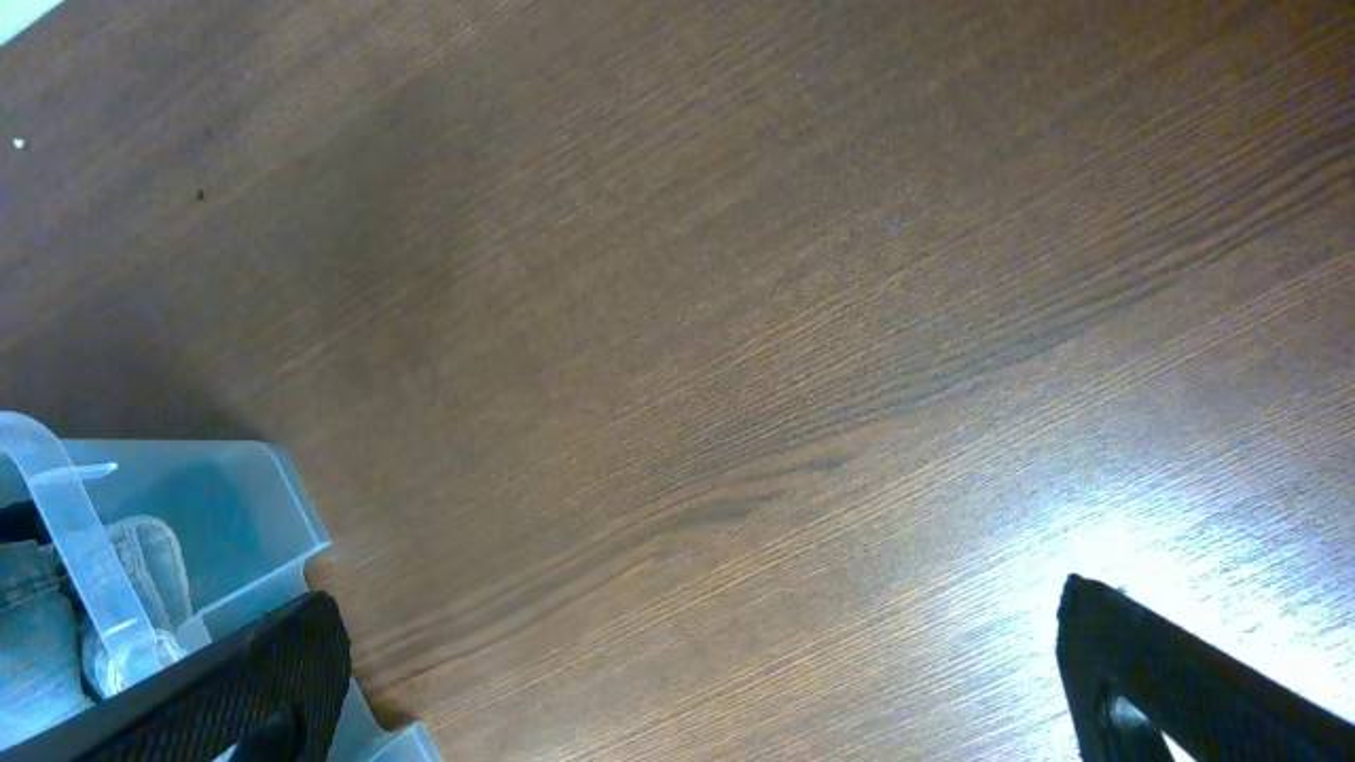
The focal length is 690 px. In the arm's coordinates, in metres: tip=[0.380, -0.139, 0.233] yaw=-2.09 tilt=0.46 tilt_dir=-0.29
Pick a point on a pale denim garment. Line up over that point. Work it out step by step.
Pale denim garment: at (39, 695)
Spot straight below the gripper: (728, 458)
Error right in the image ≈ -0.241 m
Error up in the image ≈ -0.079 m
Image right, in the arm's axes = (cos(yaw), sin(yaw)) = (cos(-2.09), sin(-2.09)) = (-0.496, -0.868)
Image up, in the arm's axes = (-sin(yaw), cos(yaw)) = (0.868, -0.496)
Move = error right * image right + error up * image up = -0.241 * (-0.496, -0.868) + (-0.079) * (0.868, -0.496) = (0.051, 0.248) m
Target = tip + move = (0.380, -0.139) + (0.051, 0.248) = (0.431, 0.109) m
Distance to move = sqrt(0.051^2 + 0.248^2) = 0.253 m
Lined up before the move (within 0.02 m)? 0.253 >= 0.02, so no
